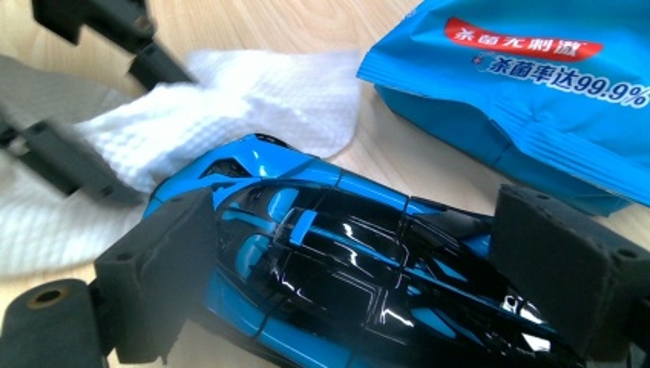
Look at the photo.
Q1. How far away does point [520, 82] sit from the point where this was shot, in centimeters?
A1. approx. 11.7 cm

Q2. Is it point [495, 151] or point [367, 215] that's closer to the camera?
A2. point [367, 215]

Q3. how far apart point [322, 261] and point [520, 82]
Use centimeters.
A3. approx. 9.4 cm

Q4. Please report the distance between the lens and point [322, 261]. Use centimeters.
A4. approx. 8.9 cm

